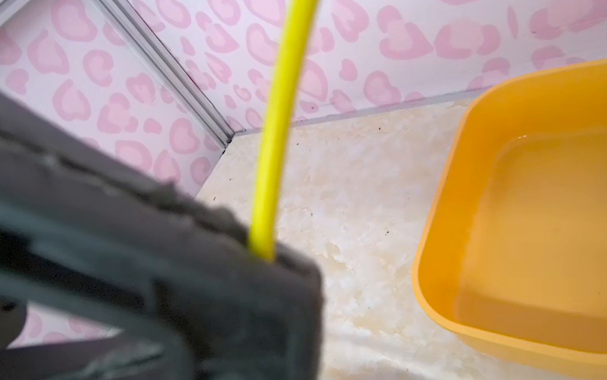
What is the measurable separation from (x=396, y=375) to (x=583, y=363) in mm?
149

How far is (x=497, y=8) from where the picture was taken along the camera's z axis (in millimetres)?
440

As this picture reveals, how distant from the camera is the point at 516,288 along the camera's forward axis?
31.0 cm

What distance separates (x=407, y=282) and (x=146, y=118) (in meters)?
0.611

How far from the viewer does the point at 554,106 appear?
366 millimetres

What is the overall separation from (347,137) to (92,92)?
18.34 inches

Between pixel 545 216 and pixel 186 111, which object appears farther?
pixel 186 111

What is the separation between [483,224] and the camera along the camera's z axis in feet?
1.195

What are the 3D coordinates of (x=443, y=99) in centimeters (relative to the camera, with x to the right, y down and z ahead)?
(19.0, -11.3, 53.3)

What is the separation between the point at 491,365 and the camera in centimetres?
28.8

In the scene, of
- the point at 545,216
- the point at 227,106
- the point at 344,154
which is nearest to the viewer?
the point at 545,216

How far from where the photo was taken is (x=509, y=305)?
30.5cm

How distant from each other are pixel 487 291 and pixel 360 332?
0.395ft

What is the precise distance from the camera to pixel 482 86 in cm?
51.4

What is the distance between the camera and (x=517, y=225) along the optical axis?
34.5 cm

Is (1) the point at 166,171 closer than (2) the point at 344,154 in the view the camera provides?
No

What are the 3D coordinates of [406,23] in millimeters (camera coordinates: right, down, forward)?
(130, -194, 501)

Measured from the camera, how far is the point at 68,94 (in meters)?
0.671

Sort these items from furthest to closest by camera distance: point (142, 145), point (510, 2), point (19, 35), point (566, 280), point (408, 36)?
point (142, 145) > point (19, 35) > point (408, 36) > point (510, 2) > point (566, 280)

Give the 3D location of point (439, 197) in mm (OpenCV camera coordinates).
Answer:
(117, 7, 331)

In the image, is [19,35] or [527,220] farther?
[19,35]

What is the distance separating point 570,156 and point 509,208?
0.228ft

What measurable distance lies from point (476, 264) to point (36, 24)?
28.68 inches
